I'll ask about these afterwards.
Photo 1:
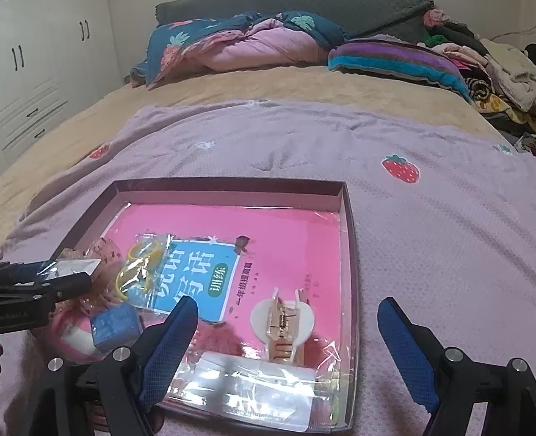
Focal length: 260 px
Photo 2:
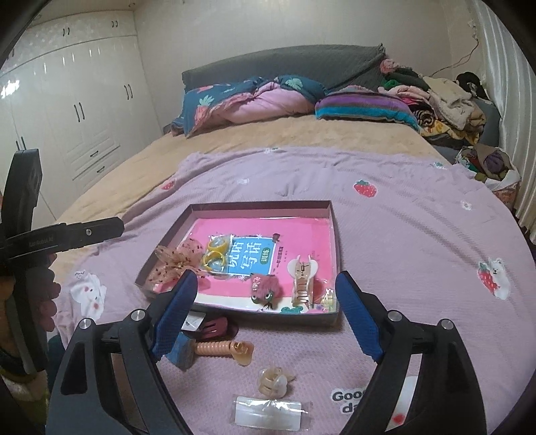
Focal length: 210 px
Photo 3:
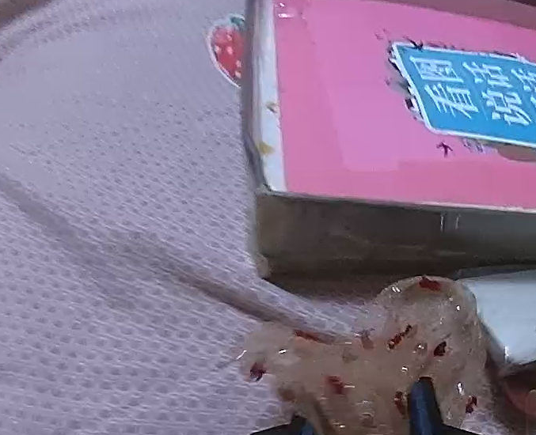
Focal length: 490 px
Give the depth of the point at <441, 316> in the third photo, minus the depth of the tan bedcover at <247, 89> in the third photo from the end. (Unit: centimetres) -63.4
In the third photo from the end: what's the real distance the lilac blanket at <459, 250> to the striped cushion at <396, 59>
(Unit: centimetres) 94.5
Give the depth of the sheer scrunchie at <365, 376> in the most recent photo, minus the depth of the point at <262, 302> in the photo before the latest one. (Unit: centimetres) -14.6
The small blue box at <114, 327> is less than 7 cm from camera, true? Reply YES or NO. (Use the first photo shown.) NO
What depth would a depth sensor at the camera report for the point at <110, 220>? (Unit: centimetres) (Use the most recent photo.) 16.6
